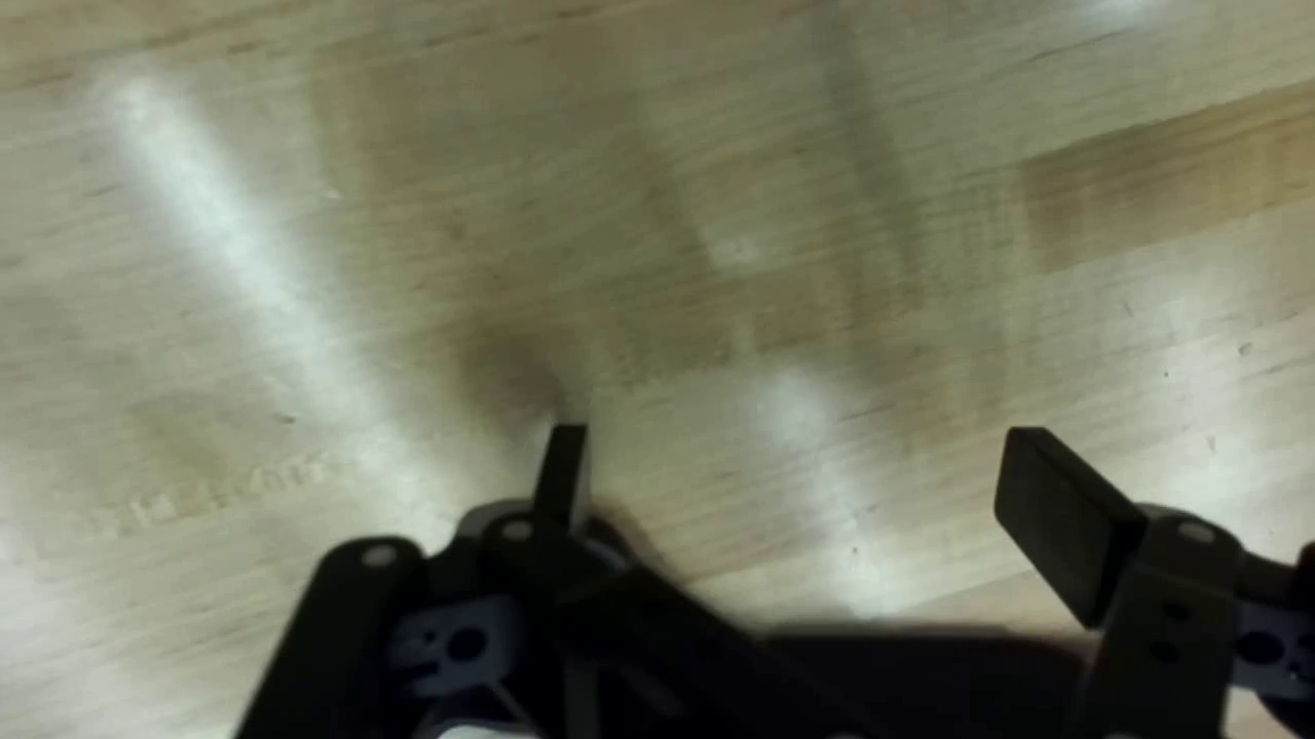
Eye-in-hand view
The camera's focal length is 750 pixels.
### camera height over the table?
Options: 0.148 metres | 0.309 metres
0.148 metres

